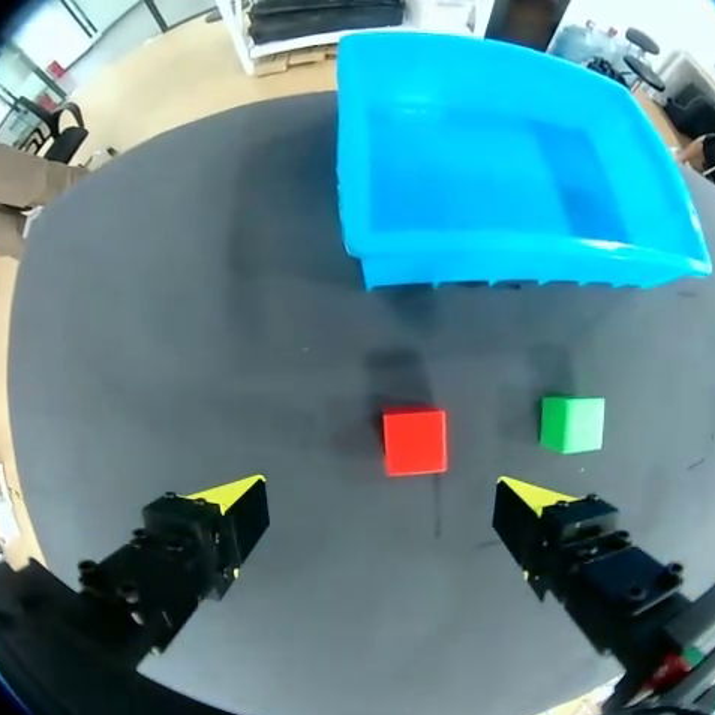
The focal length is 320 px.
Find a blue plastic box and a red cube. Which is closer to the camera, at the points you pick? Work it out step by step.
Blue plastic box: pixel (496, 164), depth ≈ 17.5 cm
Red cube: pixel (414, 430), depth ≈ 14.4 cm
Depths: 14.4 < 17.5
Closer to the camera: red cube
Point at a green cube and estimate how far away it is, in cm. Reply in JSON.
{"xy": [573, 420], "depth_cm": 14.3}
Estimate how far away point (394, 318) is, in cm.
17.4
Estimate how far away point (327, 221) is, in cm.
17.7
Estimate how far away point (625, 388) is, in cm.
17.3
